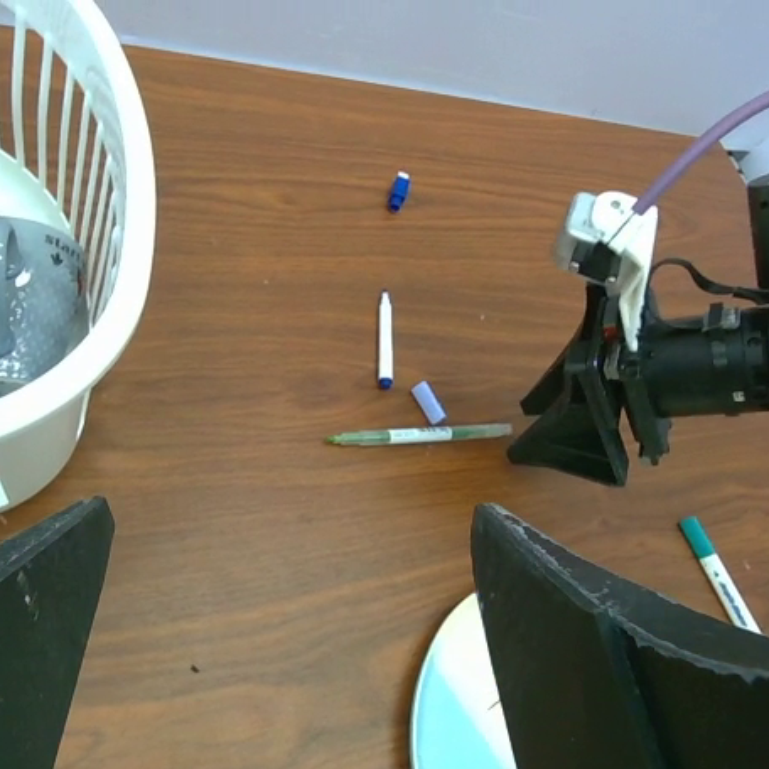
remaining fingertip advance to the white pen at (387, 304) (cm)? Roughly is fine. approx. 31 centimetres
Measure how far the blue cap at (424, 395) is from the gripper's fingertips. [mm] approx. 332 millimetres
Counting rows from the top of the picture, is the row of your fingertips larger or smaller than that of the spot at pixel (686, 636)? smaller
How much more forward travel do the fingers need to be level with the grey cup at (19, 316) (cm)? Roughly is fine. approx. 18 centimetres
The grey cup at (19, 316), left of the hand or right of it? left
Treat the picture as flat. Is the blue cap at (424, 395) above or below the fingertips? above
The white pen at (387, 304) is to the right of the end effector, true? yes
